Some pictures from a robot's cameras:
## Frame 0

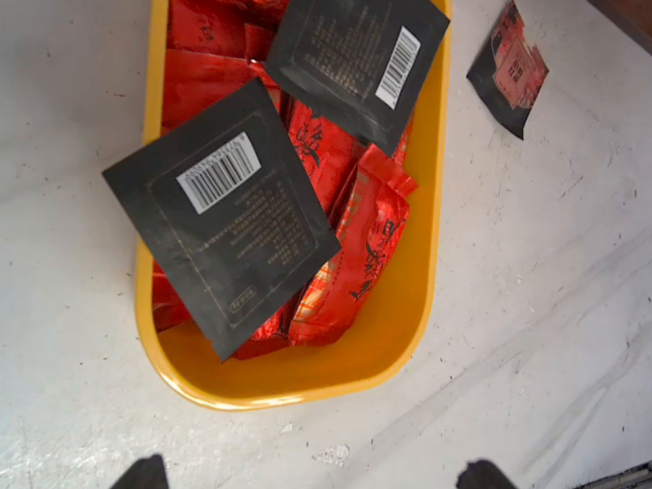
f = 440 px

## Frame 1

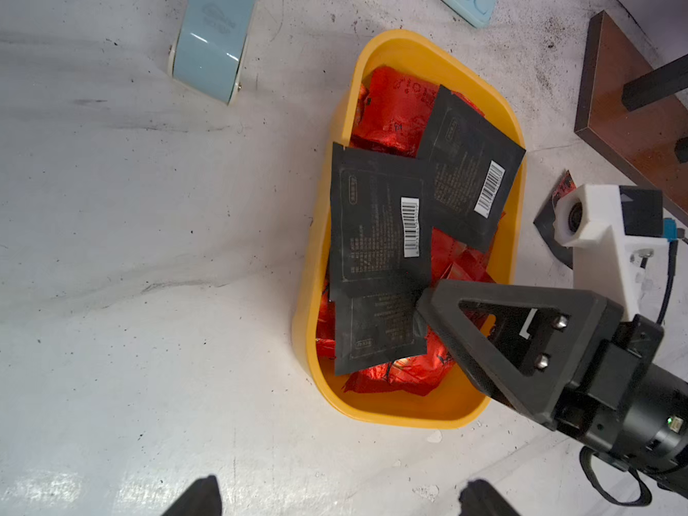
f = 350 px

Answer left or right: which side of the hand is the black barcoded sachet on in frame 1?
right
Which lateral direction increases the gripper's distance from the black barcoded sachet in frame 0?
right
